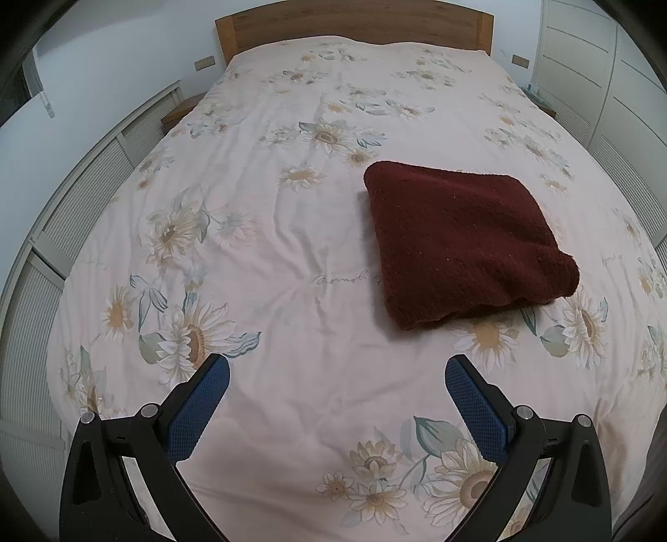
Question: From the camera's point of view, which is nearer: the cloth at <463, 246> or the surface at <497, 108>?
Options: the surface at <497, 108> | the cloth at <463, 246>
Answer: the cloth at <463, 246>

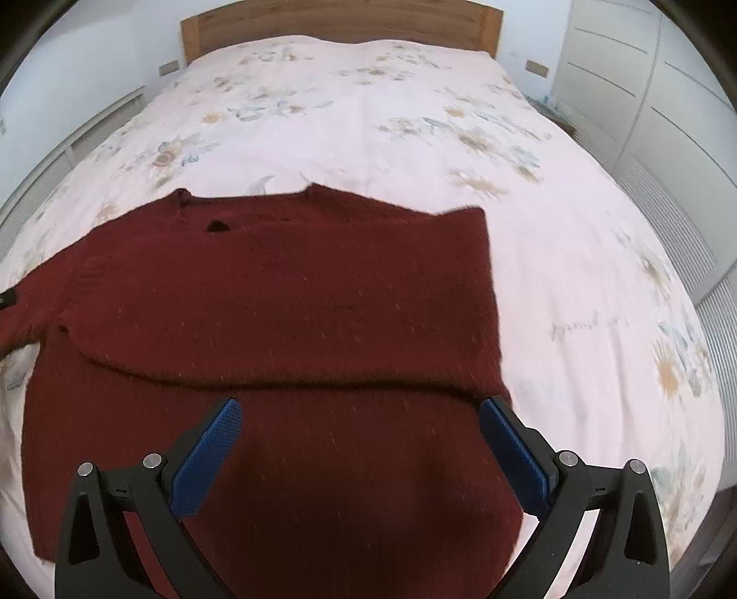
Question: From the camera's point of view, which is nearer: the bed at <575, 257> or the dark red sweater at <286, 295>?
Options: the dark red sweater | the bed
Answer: the dark red sweater

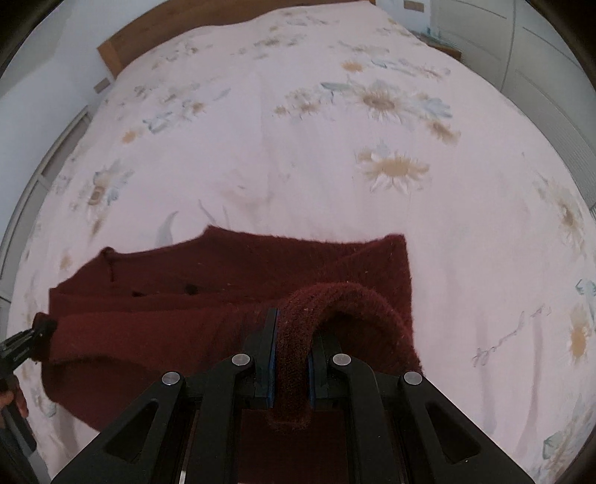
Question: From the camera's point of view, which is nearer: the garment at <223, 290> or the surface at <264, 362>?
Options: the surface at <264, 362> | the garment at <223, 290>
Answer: the surface at <264, 362>

